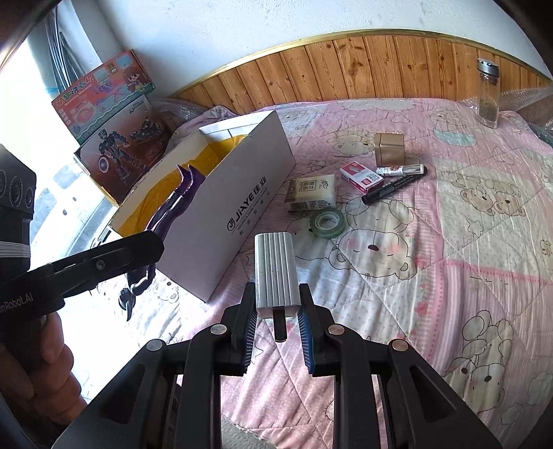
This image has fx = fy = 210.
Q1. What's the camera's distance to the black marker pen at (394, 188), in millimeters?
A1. 276 millimeters

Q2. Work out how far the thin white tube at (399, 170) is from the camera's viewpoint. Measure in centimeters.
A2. 27.8 centimeters

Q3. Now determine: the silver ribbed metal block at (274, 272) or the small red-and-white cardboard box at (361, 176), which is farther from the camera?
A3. the small red-and-white cardboard box

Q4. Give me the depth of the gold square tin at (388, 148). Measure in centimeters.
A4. 28.8 centimeters

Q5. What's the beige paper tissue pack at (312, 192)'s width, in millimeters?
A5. 76 millimeters

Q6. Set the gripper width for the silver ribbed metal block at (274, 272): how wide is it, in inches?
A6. 0.8 inches

